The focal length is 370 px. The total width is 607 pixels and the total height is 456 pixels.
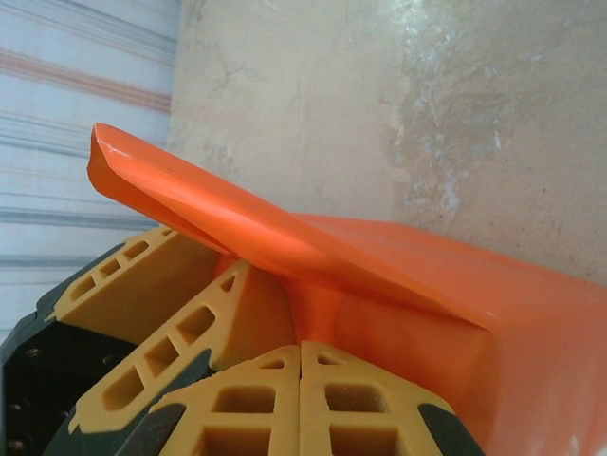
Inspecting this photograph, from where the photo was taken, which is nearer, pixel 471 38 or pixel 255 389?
pixel 255 389

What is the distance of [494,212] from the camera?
0.705 ft

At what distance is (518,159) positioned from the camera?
0.678ft

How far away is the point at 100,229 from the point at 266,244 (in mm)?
655

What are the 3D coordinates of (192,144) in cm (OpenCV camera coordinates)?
(-16.6, -12.2, 56.6)

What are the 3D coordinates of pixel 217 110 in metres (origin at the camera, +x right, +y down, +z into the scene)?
(-0.113, -0.156, 0.505)

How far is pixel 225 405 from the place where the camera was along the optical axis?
0.234 feet

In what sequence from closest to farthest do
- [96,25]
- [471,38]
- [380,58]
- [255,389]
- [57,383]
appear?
[255,389], [57,383], [471,38], [380,58], [96,25]

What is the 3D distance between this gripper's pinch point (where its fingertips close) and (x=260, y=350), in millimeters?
13

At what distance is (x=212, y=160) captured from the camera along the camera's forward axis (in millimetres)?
506

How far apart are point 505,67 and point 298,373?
0.220 m

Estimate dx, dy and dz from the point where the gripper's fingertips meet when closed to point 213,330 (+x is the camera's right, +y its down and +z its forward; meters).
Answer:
(-0.023, -0.007, 0.002)

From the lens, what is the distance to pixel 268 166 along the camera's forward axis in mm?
399

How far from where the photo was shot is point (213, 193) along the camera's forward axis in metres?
0.077

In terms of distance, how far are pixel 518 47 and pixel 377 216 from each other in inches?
5.33

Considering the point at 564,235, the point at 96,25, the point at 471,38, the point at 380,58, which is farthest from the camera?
the point at 96,25

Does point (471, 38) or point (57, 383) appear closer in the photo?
point (57, 383)

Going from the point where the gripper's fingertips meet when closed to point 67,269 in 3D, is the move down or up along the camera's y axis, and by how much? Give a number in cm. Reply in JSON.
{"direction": "down", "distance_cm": 3.9}

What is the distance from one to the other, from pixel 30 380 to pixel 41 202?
1.856ft

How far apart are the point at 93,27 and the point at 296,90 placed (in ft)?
1.464

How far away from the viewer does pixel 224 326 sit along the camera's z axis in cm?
9.5

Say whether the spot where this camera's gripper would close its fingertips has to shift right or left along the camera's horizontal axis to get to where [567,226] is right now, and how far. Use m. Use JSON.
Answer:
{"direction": "right", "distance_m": 0.134}

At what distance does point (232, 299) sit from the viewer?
10.1 centimetres

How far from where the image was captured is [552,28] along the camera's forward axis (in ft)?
0.647

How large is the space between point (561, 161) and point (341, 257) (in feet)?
0.560

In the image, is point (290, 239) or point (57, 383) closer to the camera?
point (290, 239)

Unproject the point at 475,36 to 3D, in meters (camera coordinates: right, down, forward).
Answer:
(0.108, -0.117, 0.230)
